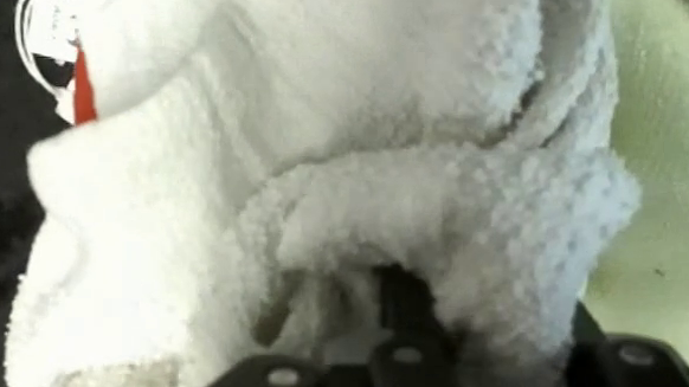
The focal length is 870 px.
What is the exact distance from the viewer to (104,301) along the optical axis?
0.174m

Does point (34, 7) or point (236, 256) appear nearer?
point (236, 256)

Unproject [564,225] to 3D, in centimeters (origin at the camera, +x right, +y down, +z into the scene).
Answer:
(3.5, 0.5, 14.1)

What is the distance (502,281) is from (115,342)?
8.2 cm

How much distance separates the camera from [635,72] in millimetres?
197

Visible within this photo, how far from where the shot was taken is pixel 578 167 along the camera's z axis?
0.146 meters

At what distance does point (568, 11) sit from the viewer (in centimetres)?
15.3

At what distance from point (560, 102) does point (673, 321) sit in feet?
0.255

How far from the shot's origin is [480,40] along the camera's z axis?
14.5cm

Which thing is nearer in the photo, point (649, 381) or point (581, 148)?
point (649, 381)

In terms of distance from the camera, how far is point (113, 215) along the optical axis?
172 mm

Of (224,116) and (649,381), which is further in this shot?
(224,116)

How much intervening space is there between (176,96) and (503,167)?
0.213 feet

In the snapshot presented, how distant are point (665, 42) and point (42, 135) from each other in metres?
0.173

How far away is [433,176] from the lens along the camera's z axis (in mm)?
143

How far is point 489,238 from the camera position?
13.9 centimetres

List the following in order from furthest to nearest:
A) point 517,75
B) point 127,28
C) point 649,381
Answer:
1. point 127,28
2. point 517,75
3. point 649,381

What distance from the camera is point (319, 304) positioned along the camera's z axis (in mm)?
153

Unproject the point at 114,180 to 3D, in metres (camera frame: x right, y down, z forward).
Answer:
(-0.046, -0.003, 0.170)

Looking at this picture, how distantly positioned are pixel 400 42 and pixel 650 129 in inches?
2.99

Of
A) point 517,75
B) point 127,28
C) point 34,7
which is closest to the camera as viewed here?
point 517,75

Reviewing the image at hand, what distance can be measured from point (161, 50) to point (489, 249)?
83 millimetres

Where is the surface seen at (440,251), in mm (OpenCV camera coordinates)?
(16, 10, 144)
